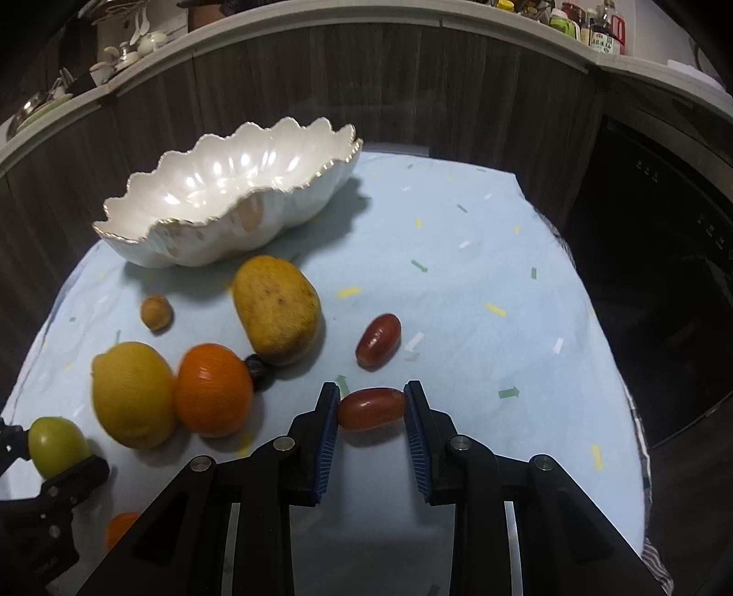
The red grape tomato at [371, 409] is how far from the camera (millimetres)? Roughly is fine. The camera sees the red grape tomato at [371, 409] at a depth of 109 mm.
From where the camera is, is the small dark fruit at [257, 366] the more distant one compared to pixel [375, 80]? Return a boolean. false
Find out if pixel [605, 351] is farther than 280 mm from the camera
Return a boolean. false
What distance separates pixel [296, 164] from the camera (millimetres)? Roughly is fine. Looking through the camera, pixel [296, 164] is about 300 mm away.
Which is nearer to us in this shot, pixel [453, 139] or pixel [253, 411]? Between pixel [453, 139] and pixel [253, 411], the one closer to the camera is pixel [253, 411].
Is pixel [357, 367] or is pixel [455, 471] the farther one from the camera? Comparing pixel [357, 367] with pixel [455, 471], the object at greater depth is pixel [357, 367].
If you stretched a string from the red grape tomato at [371, 409] straight to the small dark fruit at [257, 366], how long would it be (millimetres)? Roughly is fine. A string stretched from the red grape tomato at [371, 409] to the small dark fruit at [257, 366] would measure 69 mm.
